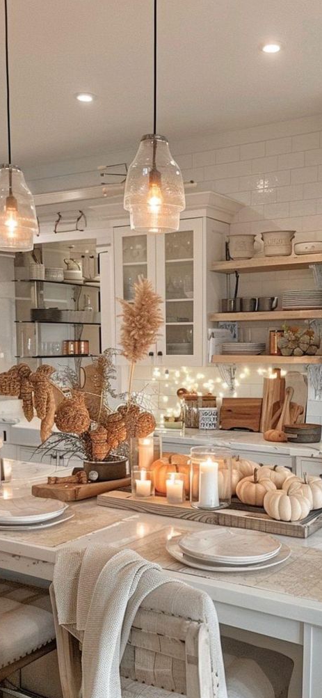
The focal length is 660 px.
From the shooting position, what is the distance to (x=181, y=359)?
4.47 m

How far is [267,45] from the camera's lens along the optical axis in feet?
10.4

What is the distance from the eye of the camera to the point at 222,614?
4.85 feet

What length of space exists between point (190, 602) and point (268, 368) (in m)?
3.28

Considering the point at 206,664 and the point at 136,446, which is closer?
the point at 206,664

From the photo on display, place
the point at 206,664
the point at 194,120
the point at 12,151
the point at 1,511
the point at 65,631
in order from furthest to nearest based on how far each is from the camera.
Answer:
1. the point at 12,151
2. the point at 194,120
3. the point at 1,511
4. the point at 65,631
5. the point at 206,664

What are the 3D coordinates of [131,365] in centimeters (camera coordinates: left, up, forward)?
(10, -6, 233)

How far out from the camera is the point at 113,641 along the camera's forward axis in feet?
4.30

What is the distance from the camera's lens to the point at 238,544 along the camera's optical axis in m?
1.66

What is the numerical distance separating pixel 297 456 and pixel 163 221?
1924 millimetres

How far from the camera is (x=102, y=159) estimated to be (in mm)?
5152

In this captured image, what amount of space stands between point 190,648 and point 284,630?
0.26m

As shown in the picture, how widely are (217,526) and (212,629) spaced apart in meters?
0.71

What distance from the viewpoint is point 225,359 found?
4268mm

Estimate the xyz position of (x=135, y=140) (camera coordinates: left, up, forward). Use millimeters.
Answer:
(174, 1440, 4786)

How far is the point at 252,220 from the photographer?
4.47 m

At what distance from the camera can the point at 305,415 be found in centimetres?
416

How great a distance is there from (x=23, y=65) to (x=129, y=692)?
9.94 ft

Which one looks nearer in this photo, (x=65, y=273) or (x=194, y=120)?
(x=194, y=120)

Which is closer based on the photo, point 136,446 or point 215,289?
point 136,446

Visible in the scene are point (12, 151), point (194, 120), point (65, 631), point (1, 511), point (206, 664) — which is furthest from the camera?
point (12, 151)

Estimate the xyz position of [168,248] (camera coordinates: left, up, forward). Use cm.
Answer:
(-5, 67, 453)

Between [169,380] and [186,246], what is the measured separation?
39.9 inches
